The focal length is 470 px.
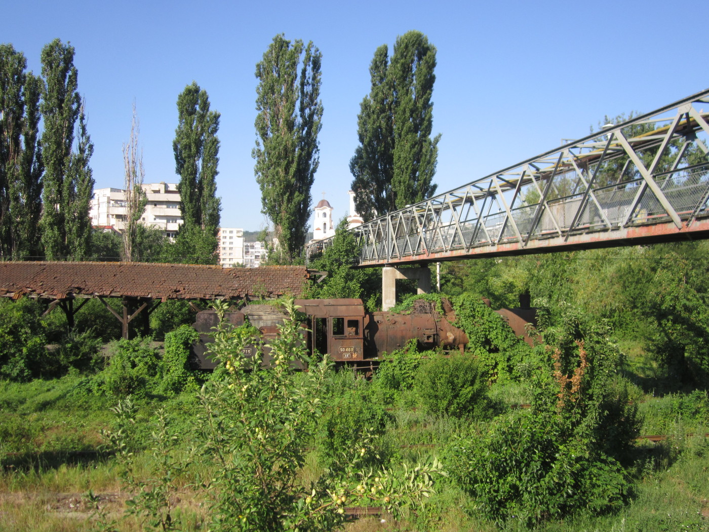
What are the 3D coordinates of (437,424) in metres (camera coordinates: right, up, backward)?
(2.07, -3.96, -11.67)

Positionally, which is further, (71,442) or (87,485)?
(71,442)

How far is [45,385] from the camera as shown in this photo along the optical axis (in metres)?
14.8

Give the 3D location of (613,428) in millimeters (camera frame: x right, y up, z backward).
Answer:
(5357, -3364, -9688)

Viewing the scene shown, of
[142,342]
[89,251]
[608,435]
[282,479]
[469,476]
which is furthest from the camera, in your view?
[89,251]

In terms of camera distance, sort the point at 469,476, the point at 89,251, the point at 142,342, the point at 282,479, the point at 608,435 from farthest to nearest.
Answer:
the point at 89,251
the point at 142,342
the point at 608,435
the point at 469,476
the point at 282,479

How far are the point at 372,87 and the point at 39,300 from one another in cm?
2551

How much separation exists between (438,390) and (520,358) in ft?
16.6

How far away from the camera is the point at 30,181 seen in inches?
1134

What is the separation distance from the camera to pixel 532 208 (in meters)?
15.4

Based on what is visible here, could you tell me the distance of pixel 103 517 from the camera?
388cm

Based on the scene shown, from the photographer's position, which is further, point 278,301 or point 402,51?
point 402,51

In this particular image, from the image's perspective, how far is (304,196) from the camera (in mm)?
31688

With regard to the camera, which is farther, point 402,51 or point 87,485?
point 402,51

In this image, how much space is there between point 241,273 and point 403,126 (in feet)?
55.6

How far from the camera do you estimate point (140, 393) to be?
13891mm

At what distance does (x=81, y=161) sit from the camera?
98.7 feet

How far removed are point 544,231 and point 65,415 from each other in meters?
14.4

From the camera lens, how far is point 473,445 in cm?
840

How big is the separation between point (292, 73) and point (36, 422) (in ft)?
88.3

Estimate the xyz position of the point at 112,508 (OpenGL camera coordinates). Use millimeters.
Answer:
(-4003, -4011, -7738)

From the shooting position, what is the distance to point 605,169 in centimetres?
3027

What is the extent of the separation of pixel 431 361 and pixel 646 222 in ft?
20.8
